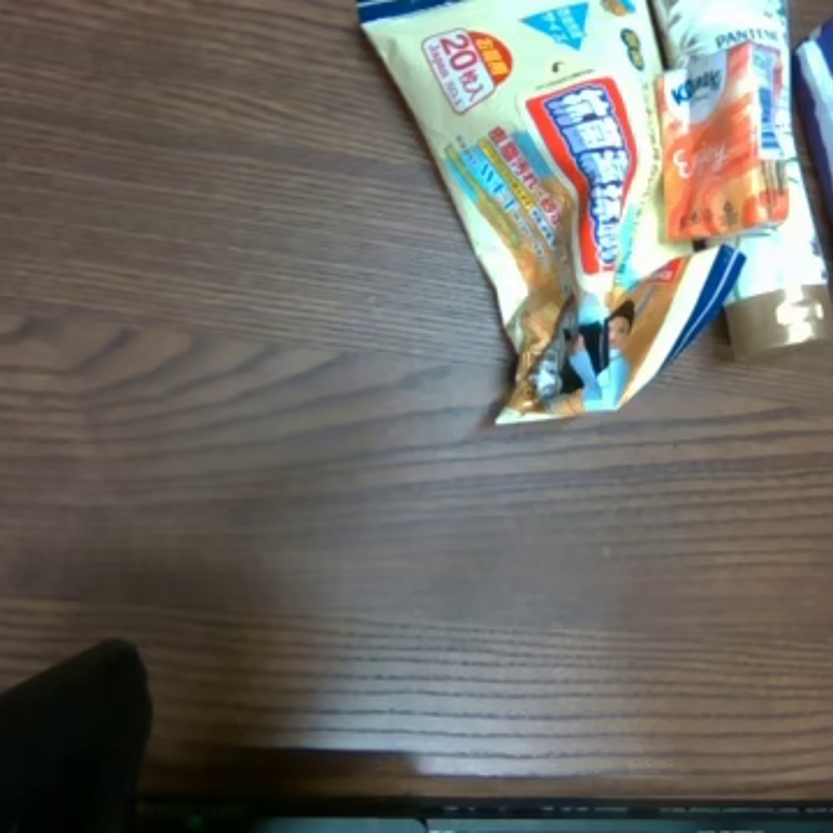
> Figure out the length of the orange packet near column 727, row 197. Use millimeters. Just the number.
75
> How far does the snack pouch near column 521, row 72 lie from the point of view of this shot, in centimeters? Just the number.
31.7
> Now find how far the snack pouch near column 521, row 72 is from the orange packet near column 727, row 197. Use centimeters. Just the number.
10.2
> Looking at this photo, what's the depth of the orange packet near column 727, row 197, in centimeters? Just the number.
31.9
